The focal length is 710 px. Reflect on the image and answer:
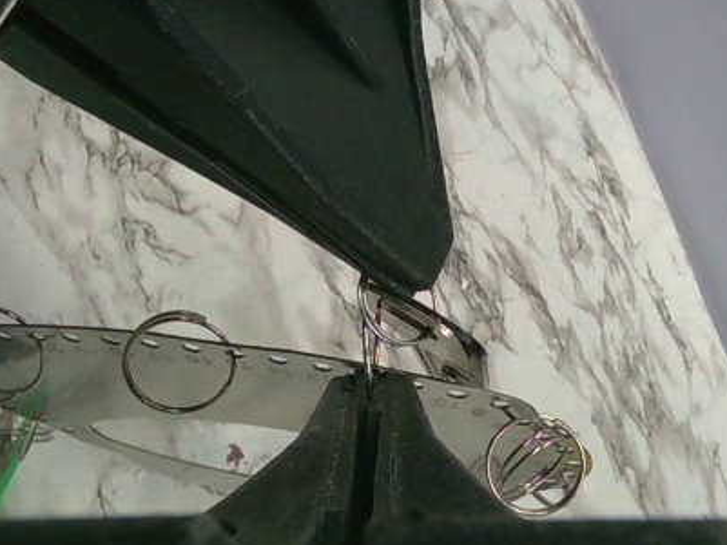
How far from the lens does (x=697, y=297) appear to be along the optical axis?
2.086ft

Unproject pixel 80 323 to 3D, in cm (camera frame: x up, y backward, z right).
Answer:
(-2.2, -31.1, -12.1)

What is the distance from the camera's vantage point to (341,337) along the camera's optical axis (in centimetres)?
38.8

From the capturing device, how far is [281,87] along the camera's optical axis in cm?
10.7

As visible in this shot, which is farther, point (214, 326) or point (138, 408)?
point (214, 326)

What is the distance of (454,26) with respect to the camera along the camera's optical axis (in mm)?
558

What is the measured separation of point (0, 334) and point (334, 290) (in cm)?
24.1

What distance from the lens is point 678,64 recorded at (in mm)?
651

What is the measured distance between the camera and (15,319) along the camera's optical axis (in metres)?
0.30

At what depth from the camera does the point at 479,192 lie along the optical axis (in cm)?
50.2

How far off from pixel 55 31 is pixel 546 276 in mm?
447

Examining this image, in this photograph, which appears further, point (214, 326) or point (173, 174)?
point (173, 174)

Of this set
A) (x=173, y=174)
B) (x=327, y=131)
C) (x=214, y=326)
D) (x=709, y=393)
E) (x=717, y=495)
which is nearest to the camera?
(x=327, y=131)

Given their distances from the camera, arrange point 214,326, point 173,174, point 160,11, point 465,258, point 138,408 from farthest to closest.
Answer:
point 465,258 → point 173,174 → point 214,326 → point 138,408 → point 160,11

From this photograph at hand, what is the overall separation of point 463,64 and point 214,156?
1.515 feet

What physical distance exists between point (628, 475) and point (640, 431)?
0.135 feet

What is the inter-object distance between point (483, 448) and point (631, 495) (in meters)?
0.38

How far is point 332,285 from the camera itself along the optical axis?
1.304 feet

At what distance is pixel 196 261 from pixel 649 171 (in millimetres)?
484

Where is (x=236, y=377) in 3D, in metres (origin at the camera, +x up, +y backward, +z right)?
(-0.023, -0.157, -0.028)

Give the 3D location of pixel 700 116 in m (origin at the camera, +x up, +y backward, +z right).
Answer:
(0.144, -0.642, 0.312)

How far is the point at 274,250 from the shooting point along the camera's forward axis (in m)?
0.38

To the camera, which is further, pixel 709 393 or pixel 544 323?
pixel 709 393
